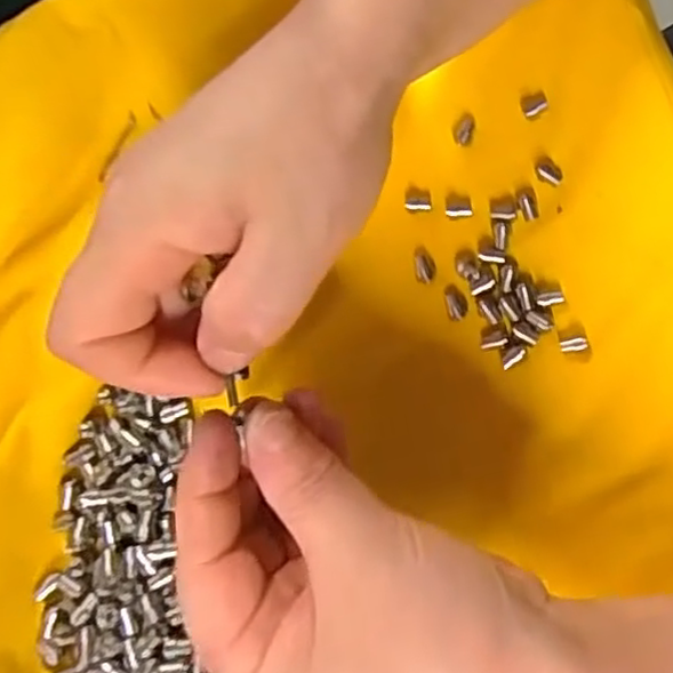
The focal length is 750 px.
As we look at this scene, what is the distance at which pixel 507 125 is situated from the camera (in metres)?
0.284

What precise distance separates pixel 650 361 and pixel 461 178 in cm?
10.0

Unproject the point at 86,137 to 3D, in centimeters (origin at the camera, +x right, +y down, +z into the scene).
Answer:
(-10.0, -8.4, 32.6)

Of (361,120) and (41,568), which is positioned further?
(41,568)

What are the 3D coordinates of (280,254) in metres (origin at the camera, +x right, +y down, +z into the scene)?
(-0.013, -0.022, 0.195)

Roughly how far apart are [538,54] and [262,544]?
19.8cm

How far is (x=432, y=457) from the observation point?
0.936 feet

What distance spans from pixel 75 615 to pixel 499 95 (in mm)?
240

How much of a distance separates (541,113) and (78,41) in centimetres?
18.5

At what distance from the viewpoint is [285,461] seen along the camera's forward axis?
0.224 meters

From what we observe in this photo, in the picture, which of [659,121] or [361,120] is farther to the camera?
[659,121]

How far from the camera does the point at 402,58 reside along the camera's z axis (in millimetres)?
202

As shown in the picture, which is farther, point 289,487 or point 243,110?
point 289,487

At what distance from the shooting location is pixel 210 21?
0.299 meters

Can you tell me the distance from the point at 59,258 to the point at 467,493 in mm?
189

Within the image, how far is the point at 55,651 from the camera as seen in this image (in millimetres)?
318

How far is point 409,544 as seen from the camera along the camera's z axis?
0.696 ft

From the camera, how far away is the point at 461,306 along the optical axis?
28.5 centimetres

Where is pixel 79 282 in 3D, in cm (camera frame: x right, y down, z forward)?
(-6.0, -1.5, 20.1)

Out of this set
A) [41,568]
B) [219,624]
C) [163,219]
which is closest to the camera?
[163,219]

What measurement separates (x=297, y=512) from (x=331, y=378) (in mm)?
81

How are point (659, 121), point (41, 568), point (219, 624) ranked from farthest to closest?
1. point (41, 568)
2. point (659, 121)
3. point (219, 624)

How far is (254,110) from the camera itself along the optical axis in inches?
7.66
